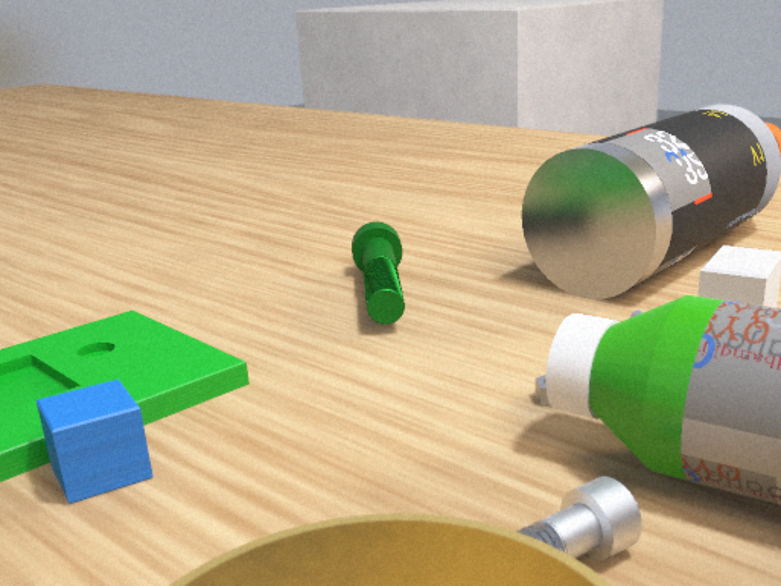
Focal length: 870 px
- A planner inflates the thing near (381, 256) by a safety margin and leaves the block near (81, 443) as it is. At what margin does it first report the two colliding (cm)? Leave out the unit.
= 11.2
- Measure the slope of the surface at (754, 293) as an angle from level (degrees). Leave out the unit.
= 90
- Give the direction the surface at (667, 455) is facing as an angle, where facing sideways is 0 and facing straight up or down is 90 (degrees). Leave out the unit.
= 23
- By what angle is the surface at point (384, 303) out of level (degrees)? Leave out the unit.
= 90
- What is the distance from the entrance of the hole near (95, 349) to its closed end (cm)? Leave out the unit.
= 0.4
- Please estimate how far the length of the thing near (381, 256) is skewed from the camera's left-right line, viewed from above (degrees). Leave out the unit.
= 87
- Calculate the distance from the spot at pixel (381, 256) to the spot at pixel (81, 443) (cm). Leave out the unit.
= 18.0
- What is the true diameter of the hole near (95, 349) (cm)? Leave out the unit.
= 1.4
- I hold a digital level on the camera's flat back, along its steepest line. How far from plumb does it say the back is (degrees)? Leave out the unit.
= 19
